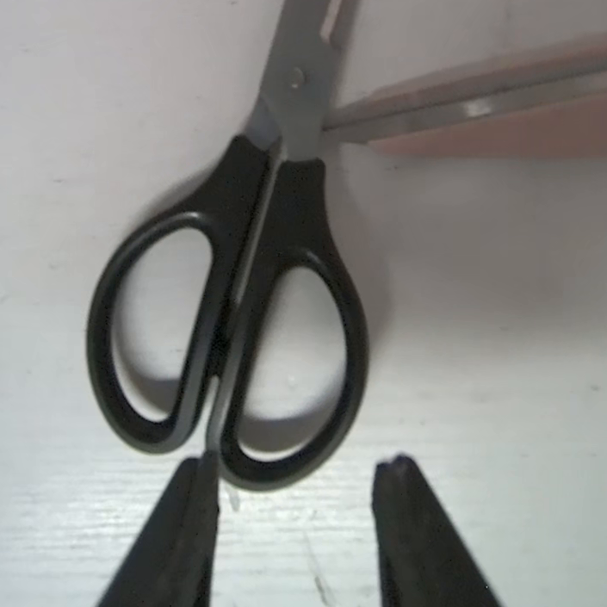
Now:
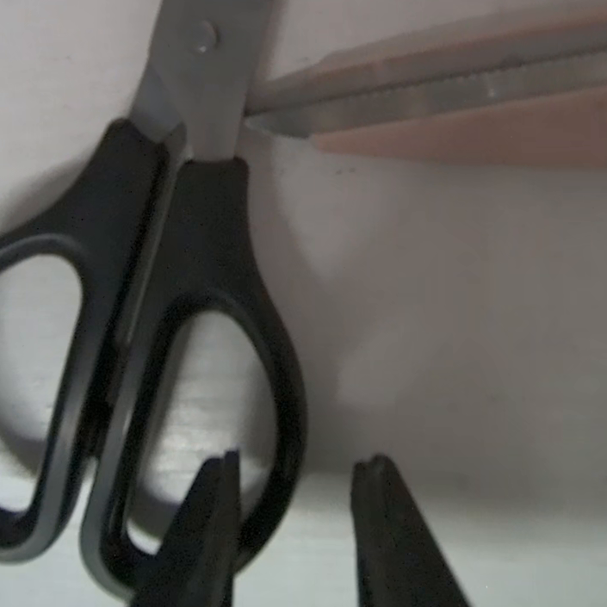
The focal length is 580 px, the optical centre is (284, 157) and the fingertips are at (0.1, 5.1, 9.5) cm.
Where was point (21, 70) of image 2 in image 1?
[167, 105]
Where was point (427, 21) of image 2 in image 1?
[444, 64]
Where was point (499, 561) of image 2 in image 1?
[517, 457]
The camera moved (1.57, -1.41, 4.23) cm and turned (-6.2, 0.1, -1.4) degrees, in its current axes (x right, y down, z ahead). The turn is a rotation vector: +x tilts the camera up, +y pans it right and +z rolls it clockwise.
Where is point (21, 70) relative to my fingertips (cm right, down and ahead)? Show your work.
Match in image 1: (167, 105)
Lens distortion: small
Without the rotation = (167, 105) rotated by (6.2, -0.1, 1.4) degrees = (166, 38)
Shift in x = 166 − 21 = 145 px
Pixels from centre = 166 − 284 = -118 px
Depth = (focal length × move right − pixels from centre × move ahead) / shift = (580 × 1.57 − (-118) × 4.23) / 145 = (910.6 − (-499.14)) / 145 = 1409.74 / 145 = 9.7 cm
Right of the camera = (x − centre x) × depth / focal length = (21 − 284) × 9.7 / 580 = -4.4 cm
Down from the camera = (y − centre y) × depth / focal length = (70 − 157) × 9.7 / 580 = -1.5 cm
Offset = (right, down, depth) − fingertips = (-4.4, -1.5, 9.7) − (0.1, 5.1, 9.5) = (-4.5, -6.6, 0.2) cm
Between the fingers? no
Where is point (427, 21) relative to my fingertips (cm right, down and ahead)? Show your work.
Match in image 1: (444, 64)
Lens distortion: small
Without the rotation = (444, 64) rotated by (6.2, -0.1, 1.4) degrees = (450, 2)
Shift in x = 450 − 427 = 23 px
Pixels from centre = 450 − 284 = 166 px
Depth = (focal length × move right − pixels from centre × move ahead) / shift = (580 × 1.57 − 166 × 4.23) / 23 = (910.6 − 702.18) / 23 = 208.42 / 23 = 9.1 cm
Right of the camera = (x − centre x) × depth / focal length = (427 − 284) × 9.1 / 580 = 2.2 cm
Down from the camera = (y − centre y) × depth / focal length = (21 − 157) × 9.1 / 580 = -2.1 cm
Offset = (right, down, depth) − fingertips = (2.2, -2.1, 9.1) − (0.1, 5.1, 9.5) = (2.1, -7.2, -0.4) cm
Between the fingers? no
